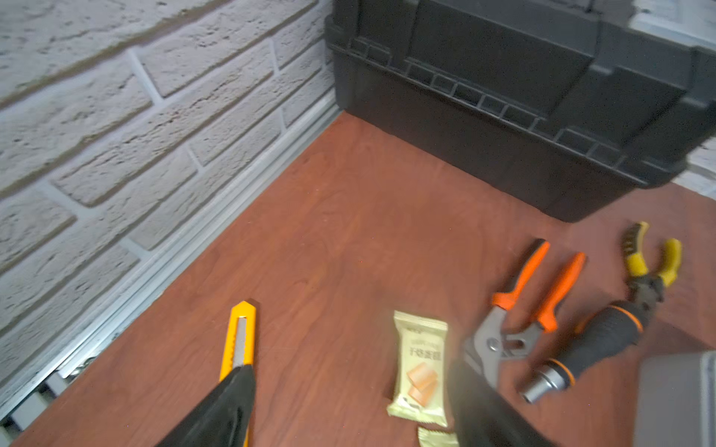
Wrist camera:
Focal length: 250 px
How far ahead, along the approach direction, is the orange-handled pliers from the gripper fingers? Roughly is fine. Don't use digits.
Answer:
Ten centimetres
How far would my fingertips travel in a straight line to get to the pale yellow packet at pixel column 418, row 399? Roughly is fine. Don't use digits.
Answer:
Sixteen centimetres
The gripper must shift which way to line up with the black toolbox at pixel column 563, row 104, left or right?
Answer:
Right
